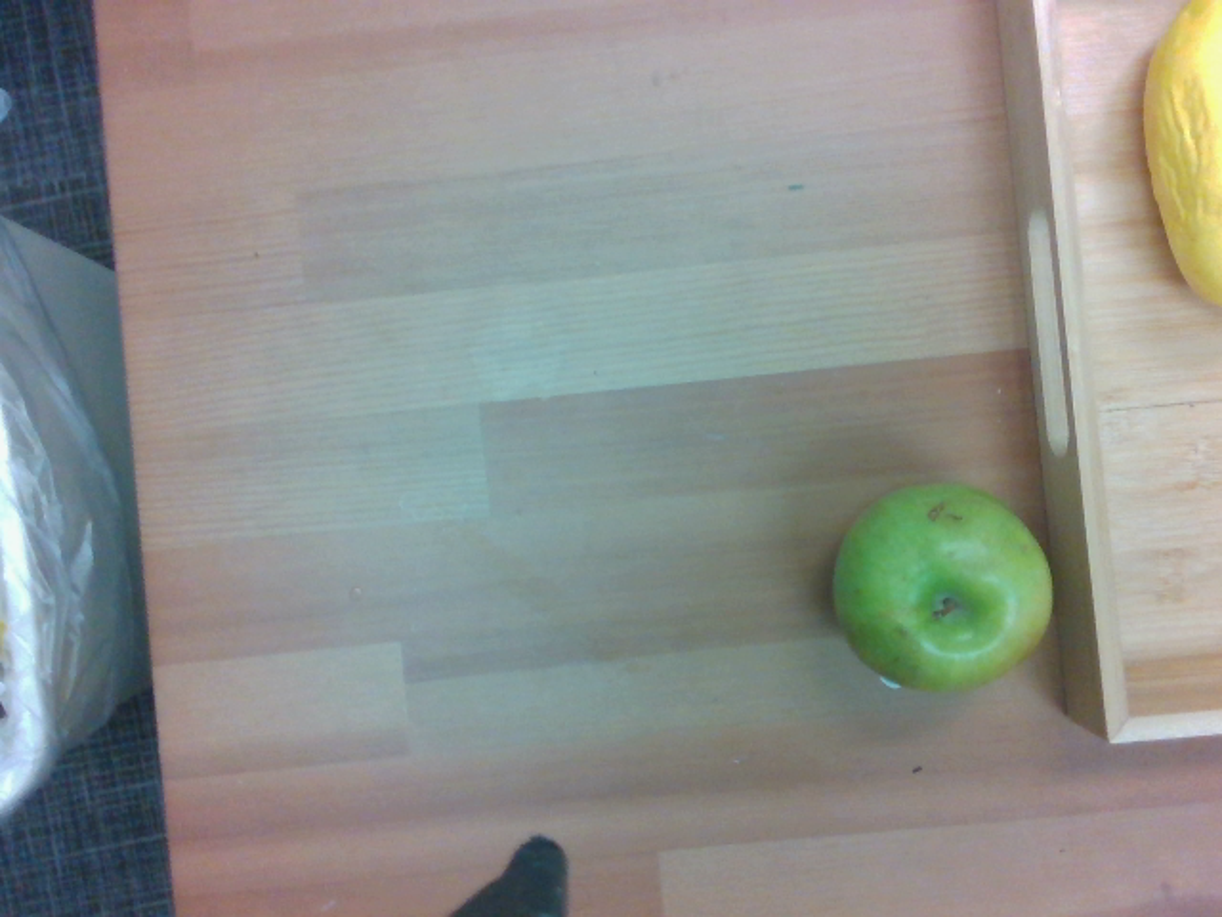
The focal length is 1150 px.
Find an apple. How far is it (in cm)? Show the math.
Position in the image: (940, 587)
Endpoints: (833, 587), (1053, 587)
Span in the image = 1053 - 833 = 220 px
Physical span: about 6.9 cm
Depth = focal length * physical span / span in the image = 1150 * 6.9 / 220 = 36.1 cm
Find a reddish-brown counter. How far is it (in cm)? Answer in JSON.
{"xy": [575, 383], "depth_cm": 43.9}
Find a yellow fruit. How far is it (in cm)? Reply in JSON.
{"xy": [1188, 161], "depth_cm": 40.9}
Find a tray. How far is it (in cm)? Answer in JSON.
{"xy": [1051, 383], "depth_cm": 42.0}
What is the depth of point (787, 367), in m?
0.44
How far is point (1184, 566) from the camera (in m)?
0.43
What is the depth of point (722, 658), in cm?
43.5
